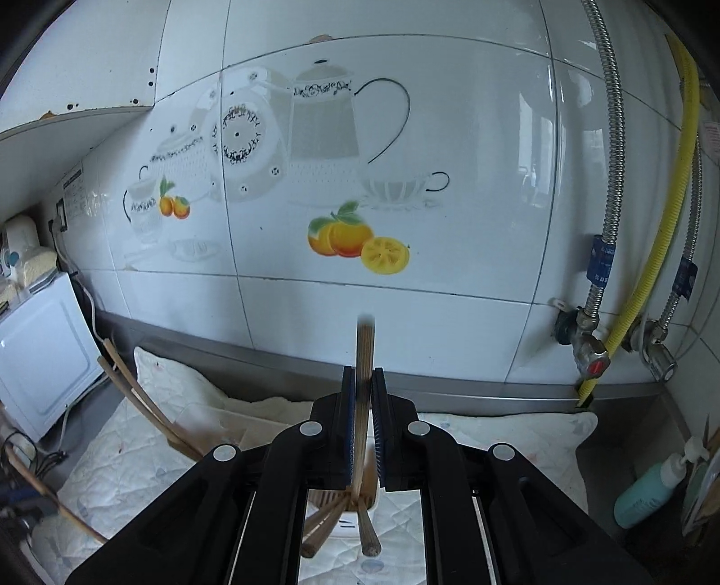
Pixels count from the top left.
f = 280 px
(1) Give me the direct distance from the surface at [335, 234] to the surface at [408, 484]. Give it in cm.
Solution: Best guess: 23.1 cm.
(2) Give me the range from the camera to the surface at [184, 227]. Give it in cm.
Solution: It's 29.4 cm away.
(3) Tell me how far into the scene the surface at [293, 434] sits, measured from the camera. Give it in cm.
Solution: 7.6 cm from the camera.
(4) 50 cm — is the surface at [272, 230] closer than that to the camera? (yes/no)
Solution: Yes.
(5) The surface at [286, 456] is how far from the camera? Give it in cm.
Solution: The surface at [286, 456] sits about 6.7 cm away.
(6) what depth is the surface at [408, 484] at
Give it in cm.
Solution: Close to 6.5 cm.
